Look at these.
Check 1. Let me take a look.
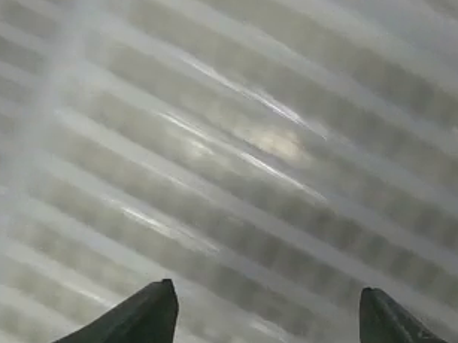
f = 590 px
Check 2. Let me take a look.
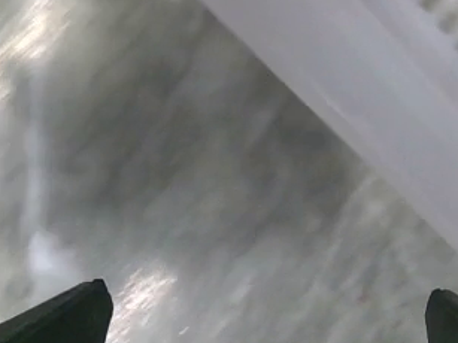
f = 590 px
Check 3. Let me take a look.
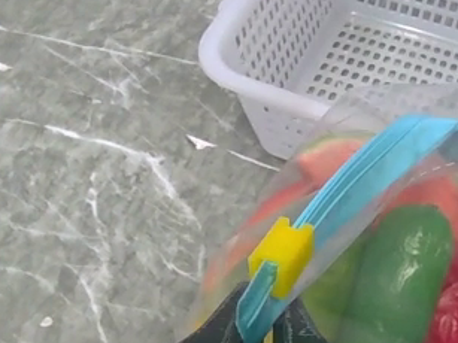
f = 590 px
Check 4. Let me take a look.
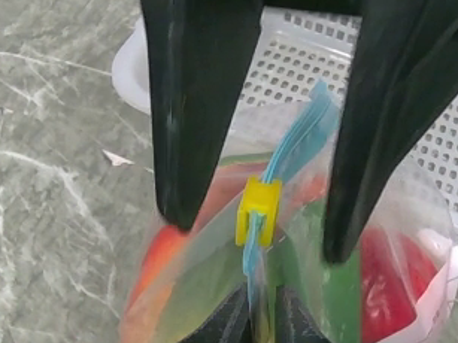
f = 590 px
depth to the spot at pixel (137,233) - 42.3 cm
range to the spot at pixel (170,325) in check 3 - 37.5 cm
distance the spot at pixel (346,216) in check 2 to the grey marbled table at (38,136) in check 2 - 9.9 cm
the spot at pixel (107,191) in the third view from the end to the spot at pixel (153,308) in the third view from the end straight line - 4.2 cm
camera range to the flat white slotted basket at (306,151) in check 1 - 18.2 cm
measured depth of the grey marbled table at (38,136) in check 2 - 17.4 cm
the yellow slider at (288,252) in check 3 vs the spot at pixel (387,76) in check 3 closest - the yellow slider at (288,252) in check 3
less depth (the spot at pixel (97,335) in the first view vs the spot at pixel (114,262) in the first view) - the spot at pixel (97,335) in the first view
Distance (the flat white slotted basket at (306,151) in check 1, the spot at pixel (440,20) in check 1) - 5.6 cm
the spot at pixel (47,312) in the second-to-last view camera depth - 38.5 cm
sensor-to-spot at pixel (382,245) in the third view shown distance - 21.3 cm
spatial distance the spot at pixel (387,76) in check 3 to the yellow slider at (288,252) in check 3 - 41.0 cm
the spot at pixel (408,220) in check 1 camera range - 17.8 cm
